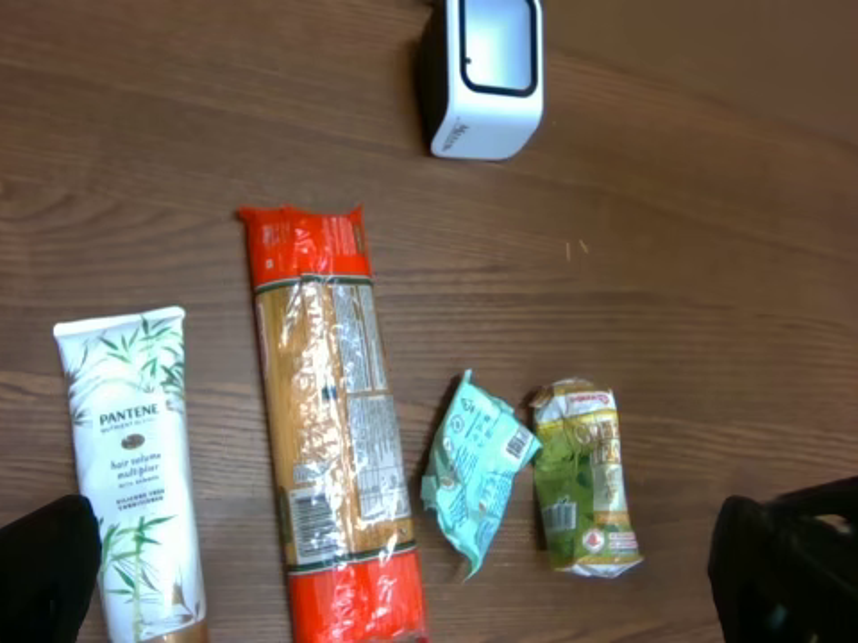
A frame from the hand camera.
Input: Drawing a vertical divider line midway between the tube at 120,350 and the teal packet at 487,445, which side of it is the teal packet at 487,445 on, right or left?
(A) left
(B) right
Output: B
Input: In image pixels, stepping by dx = x of the tube minus x of the white barcode scanner moves you which way, right or left?
(A) right
(B) left
Output: B
